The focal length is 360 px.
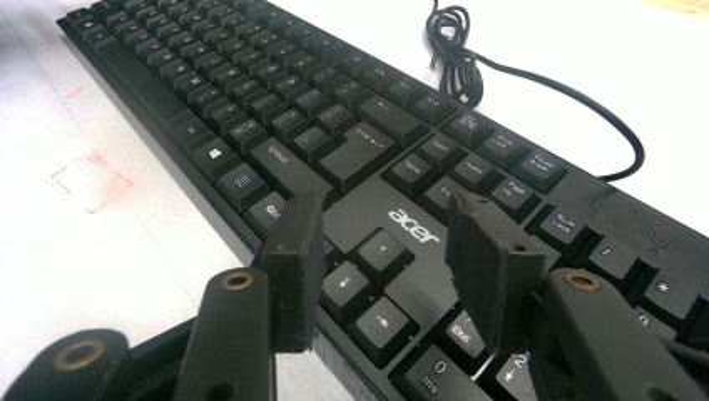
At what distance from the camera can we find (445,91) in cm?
22.2

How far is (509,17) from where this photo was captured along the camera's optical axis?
11.33 inches

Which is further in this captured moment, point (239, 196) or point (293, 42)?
point (293, 42)

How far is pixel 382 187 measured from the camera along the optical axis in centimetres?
15.7

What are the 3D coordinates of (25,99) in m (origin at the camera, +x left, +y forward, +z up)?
(0.216, 0.238, 0.066)

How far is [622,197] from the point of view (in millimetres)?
148

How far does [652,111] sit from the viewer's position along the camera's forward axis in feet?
0.703

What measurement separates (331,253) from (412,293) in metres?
0.033

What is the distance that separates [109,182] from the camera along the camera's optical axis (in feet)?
0.621

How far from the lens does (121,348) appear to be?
5.4 cm

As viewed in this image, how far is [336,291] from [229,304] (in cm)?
6.9

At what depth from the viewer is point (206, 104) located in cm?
19.5

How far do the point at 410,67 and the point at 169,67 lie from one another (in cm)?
15.3

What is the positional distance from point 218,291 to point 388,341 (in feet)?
0.228

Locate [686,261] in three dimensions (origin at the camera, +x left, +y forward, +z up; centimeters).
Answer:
(-12.0, 13.0, -2.2)

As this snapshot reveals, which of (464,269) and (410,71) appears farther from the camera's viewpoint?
(410,71)

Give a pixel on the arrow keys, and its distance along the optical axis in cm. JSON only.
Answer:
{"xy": [368, 279], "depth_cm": 13.4}

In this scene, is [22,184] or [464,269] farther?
[22,184]
